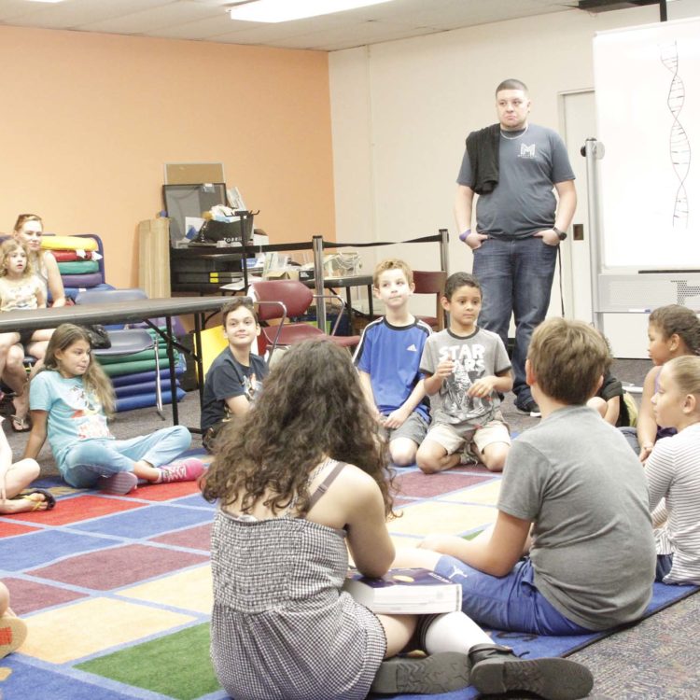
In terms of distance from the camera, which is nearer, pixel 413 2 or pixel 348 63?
pixel 413 2

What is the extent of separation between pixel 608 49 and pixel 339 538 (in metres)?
4.60

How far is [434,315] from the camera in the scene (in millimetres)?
9312

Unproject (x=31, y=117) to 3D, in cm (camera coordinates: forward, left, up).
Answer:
(782, 225, 164)

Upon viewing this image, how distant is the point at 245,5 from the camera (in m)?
7.46

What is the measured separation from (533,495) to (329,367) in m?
0.55

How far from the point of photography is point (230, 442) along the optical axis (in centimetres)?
227

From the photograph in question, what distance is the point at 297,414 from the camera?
2230 millimetres

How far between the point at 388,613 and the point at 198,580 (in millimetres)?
1087

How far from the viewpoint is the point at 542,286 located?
19.4 ft

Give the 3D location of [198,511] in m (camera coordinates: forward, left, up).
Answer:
(4.15, 0.57, -0.60)

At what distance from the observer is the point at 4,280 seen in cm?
643

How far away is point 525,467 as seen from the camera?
7.93ft

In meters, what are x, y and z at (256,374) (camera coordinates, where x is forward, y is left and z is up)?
(5.11, 0.43, -0.11)

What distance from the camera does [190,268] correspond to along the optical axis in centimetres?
837

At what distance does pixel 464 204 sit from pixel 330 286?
5.23 ft

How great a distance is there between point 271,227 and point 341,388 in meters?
7.26

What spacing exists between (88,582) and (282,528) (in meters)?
1.34

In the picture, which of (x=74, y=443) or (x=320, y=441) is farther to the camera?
(x=74, y=443)

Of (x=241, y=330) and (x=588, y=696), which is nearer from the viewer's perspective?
(x=588, y=696)

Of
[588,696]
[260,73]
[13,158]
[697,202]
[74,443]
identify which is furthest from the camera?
[260,73]

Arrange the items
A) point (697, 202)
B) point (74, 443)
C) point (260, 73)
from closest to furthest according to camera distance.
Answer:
point (74, 443) → point (697, 202) → point (260, 73)

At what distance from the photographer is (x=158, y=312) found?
5156 mm
